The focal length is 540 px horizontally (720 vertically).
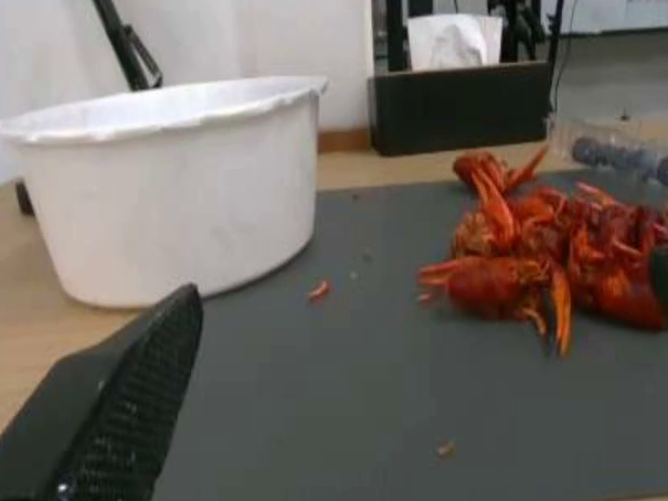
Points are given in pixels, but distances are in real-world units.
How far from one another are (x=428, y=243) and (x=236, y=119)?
0.538 feet

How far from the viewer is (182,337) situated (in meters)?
0.111

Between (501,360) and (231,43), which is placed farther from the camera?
(231,43)

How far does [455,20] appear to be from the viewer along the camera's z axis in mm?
715

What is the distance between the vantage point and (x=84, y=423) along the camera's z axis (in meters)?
0.080

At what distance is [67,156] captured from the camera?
1.045 feet

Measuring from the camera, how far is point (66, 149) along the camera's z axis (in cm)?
31.7

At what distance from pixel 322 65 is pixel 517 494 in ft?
1.986

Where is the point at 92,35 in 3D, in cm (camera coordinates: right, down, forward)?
(-33.3, -22.3, 76.6)

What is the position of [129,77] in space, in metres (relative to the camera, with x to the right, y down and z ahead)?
(-0.235, -0.151, 0.641)

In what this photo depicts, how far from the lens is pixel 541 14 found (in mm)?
2378

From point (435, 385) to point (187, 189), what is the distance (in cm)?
17.1

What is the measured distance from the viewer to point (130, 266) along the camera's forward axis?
34.1cm

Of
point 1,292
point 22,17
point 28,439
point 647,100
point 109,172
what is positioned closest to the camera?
point 28,439

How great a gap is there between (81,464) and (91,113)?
0.439 metres

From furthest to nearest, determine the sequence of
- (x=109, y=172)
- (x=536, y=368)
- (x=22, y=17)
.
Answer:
(x=22, y=17), (x=109, y=172), (x=536, y=368)

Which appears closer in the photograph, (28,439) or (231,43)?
(28,439)

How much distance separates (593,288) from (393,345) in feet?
0.366

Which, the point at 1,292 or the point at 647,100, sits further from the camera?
the point at 647,100

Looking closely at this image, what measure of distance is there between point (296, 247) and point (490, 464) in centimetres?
22.4

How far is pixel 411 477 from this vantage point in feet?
0.664

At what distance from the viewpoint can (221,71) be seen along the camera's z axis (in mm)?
776

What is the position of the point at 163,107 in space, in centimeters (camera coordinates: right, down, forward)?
(-15.5, -9.9, 50.8)
